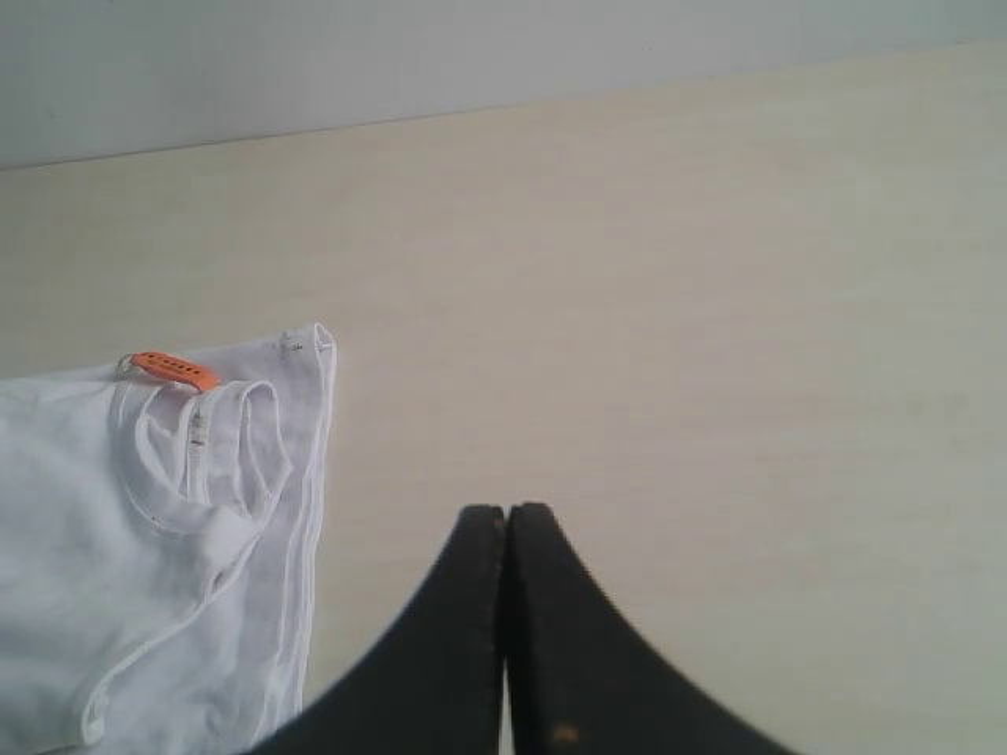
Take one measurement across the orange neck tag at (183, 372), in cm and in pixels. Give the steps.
Real size ≈ 5.3 cm
Edges: (131, 355), (216, 383)
Apparent size = sqrt((216 - 131)^2 + (383 - 355)^2) = 89 px
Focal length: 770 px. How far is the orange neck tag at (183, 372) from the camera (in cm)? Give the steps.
Depth = focal length * real size / apparent size = 770 * 5.3 / 89 = 45.9 cm
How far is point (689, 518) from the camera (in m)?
0.373
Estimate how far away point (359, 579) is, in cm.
37.0
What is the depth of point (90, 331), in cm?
50.7
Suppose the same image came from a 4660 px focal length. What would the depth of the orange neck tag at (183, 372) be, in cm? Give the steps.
Depth = focal length * real size / apparent size = 4660 * 5.3 / 89 = 277.5 cm
